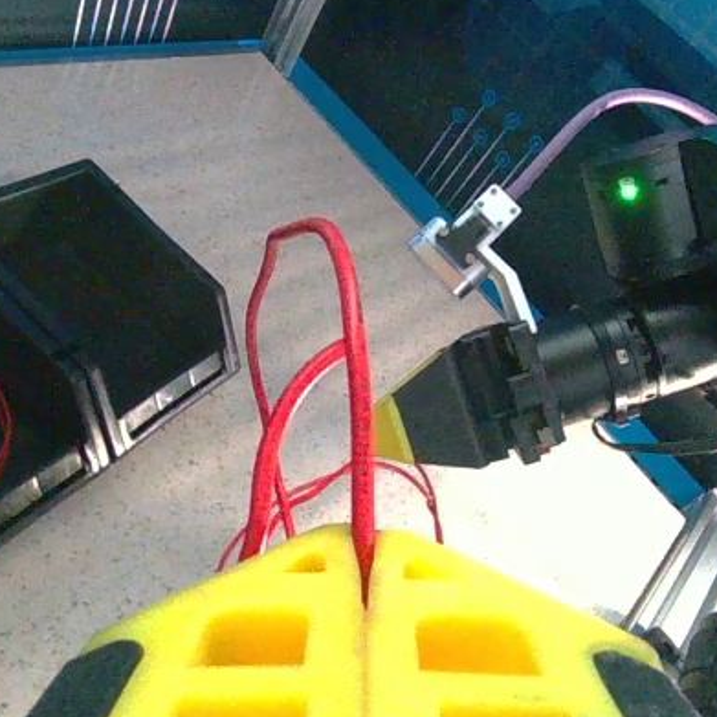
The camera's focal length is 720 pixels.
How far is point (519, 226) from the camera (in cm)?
79.6
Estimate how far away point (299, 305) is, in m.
0.63
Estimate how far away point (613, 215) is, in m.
0.34
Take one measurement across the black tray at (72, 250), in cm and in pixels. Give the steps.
True size ≈ 18.4 cm
Edge pixels: (24, 180), (192, 403)
Apparent size = sqrt((192 - 24)^2 + (403 - 180)^2) = 279 px
